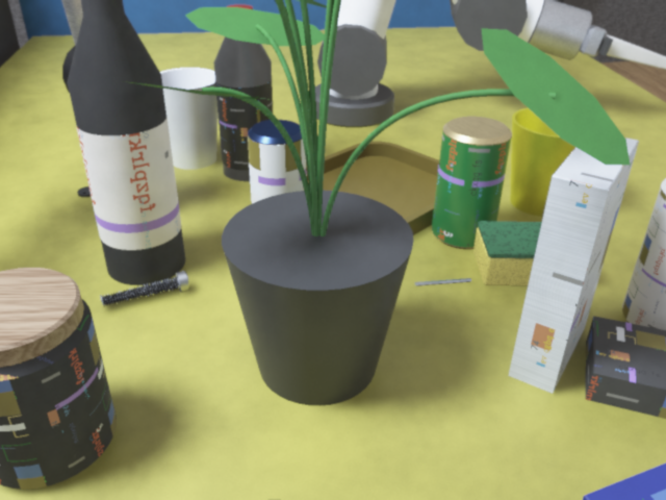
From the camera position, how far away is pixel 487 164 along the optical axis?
0.60m

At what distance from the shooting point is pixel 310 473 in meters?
0.42

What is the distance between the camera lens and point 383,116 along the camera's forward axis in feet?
3.10

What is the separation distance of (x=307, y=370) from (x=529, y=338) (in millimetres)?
168

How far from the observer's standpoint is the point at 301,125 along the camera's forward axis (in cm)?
42.7

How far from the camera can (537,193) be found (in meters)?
0.70

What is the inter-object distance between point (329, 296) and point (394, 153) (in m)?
0.47

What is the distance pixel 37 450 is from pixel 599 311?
1.525 ft

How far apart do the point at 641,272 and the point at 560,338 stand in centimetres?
12.4

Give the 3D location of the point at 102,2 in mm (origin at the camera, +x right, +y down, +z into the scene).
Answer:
(-176, -189, 483)

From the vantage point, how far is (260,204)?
1.583 feet

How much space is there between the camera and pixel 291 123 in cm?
58.8

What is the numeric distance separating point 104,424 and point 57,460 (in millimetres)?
36

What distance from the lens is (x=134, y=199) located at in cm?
55.0

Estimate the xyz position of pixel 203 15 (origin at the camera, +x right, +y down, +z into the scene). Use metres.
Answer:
(-0.094, -0.171, 0.461)

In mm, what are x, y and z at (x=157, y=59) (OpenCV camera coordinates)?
(-338, -366, 1220)

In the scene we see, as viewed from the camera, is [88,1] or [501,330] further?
[501,330]

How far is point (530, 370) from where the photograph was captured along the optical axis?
0.49m

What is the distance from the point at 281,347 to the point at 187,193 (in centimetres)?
37.4
